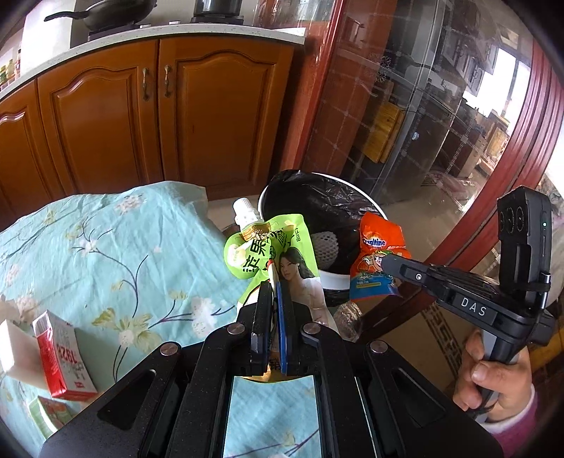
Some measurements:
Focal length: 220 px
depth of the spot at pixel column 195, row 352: 7.1 cm
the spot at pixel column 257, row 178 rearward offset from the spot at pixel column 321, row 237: 55.9 cm
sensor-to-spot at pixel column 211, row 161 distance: 79.4 cm
